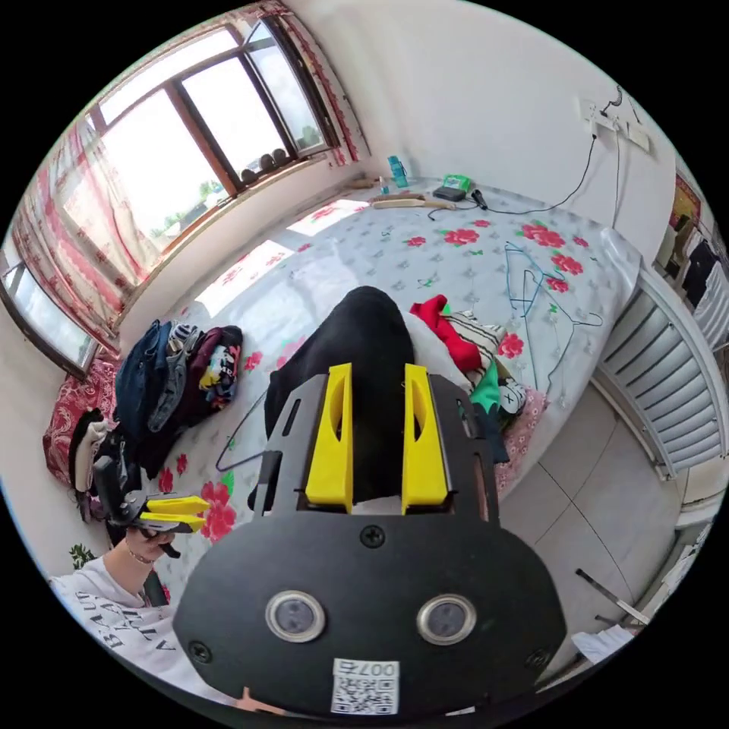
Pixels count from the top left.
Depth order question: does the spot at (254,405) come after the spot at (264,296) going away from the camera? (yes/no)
no
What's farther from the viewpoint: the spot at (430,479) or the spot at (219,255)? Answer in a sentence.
Depth comparison of the spot at (430,479) and the spot at (219,255): the farther is the spot at (219,255).
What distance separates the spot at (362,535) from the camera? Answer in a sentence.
Relative to the camera, the spot at (362,535) sits at a depth of 4.5 centimetres.
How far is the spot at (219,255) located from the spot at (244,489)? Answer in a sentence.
The distance from the spot at (219,255) to the spot at (244,489) is 171.1 centimetres.
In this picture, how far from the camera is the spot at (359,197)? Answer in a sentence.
Seen from the camera, the spot at (359,197) lies at a depth of 126.2 centimetres.
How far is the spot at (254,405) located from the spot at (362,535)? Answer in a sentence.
The actual distance between the spot at (254,405) and the spot at (362,535) is close to 62.9 centimetres.
